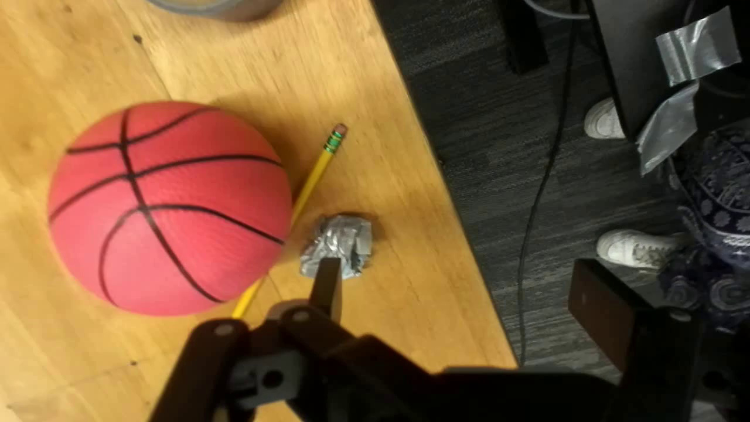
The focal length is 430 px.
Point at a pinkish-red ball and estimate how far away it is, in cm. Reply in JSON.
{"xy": [170, 211], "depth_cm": 19.3}
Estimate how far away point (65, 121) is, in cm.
29.7
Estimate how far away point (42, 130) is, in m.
0.30
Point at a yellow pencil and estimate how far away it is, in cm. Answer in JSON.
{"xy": [316, 173], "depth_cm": 27.9}
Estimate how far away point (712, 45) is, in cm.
30.3
